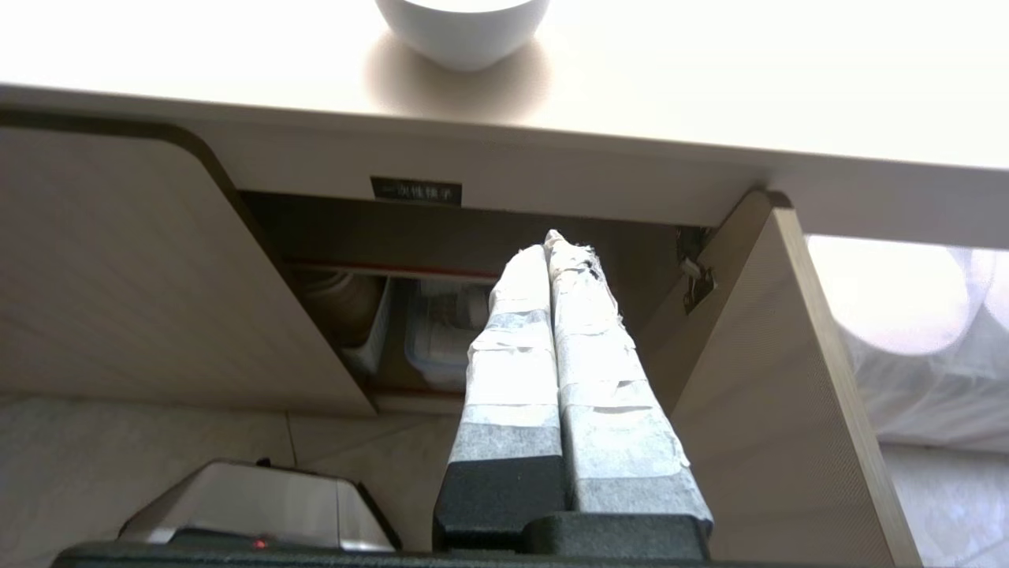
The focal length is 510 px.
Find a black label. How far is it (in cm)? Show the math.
Location: (404, 190)
Edges: (373, 187), (461, 194)
Size in the image = √((461 − 373)² + (194 − 187)²) = 88 px
True size ≈ 7.0 cm
Distance = focal length × true size ÷ size in the image = 510 × 7.0 ÷ 88 = 40.6 cm
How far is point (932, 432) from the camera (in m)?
1.004
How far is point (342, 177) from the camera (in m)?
0.384
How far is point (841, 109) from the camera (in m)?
0.326
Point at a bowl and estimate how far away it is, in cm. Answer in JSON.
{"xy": [463, 32], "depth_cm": 26.9}
